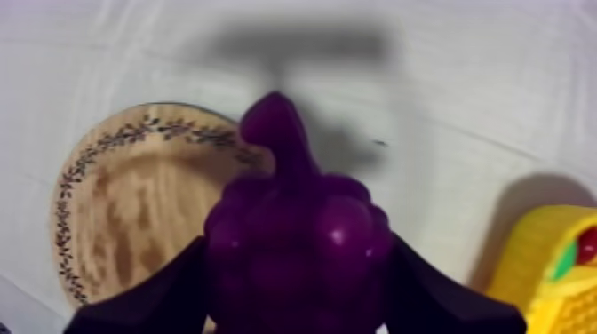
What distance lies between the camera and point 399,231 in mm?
311

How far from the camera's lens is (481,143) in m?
0.301

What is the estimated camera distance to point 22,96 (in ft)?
1.013

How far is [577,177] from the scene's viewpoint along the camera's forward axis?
11.85 inches

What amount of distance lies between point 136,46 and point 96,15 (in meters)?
0.074

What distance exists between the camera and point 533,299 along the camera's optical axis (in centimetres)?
20.5

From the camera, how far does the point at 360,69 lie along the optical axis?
11.74 inches

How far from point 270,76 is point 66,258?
31.0cm

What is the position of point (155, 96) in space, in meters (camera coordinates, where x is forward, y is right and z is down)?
(0.305, -0.148, -0.070)

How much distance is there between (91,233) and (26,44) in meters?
0.252

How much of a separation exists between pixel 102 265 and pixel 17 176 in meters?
0.168

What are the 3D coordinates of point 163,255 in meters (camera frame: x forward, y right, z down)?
(0.320, -0.147, 0.088)

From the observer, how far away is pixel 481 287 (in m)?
0.315

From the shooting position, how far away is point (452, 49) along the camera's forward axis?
0.963 ft

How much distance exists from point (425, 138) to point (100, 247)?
1.157 ft

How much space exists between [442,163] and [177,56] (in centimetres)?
27.0

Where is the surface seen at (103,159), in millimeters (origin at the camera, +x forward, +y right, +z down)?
(308, -209, -9)

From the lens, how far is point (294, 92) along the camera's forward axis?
30.2 centimetres
